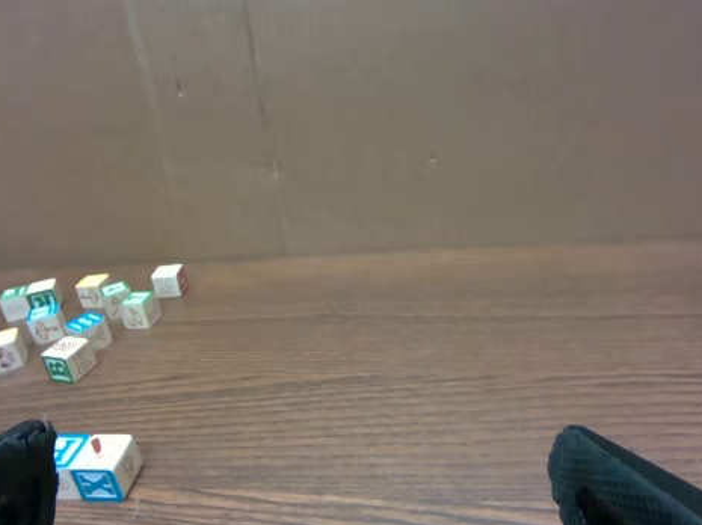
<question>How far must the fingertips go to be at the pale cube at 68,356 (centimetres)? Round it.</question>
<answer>41</answer>
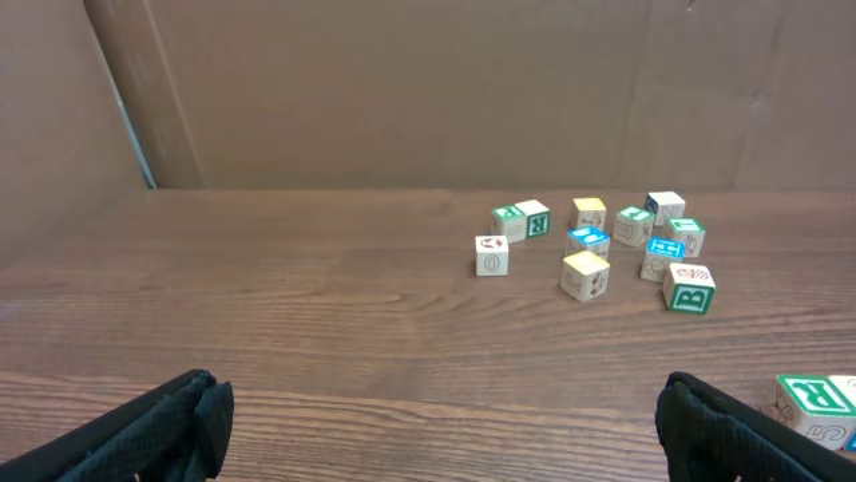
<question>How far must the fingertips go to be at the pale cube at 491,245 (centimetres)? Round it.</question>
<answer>33</answer>
